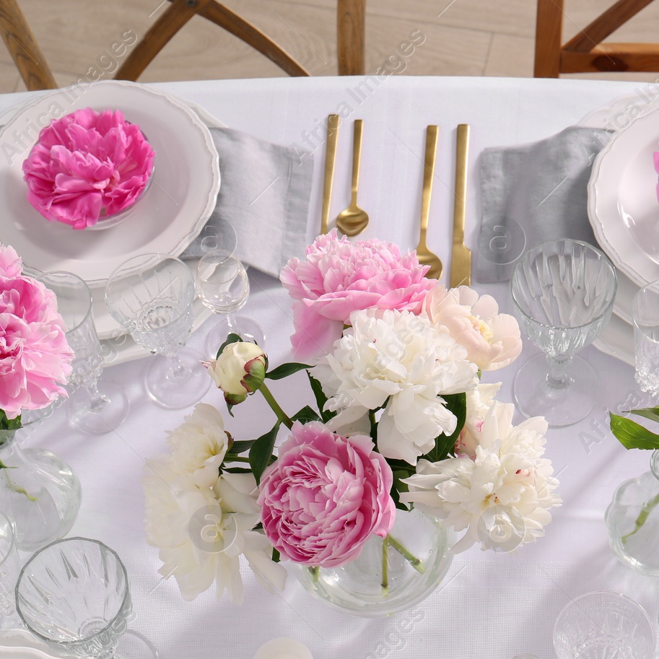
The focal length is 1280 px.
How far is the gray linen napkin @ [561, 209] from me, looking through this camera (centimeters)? About 125.5 cm
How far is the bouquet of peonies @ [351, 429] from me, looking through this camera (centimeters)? About 91.7 cm
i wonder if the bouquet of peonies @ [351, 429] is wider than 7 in Yes
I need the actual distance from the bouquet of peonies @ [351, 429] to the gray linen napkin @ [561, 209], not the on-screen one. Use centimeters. About 44.4 cm
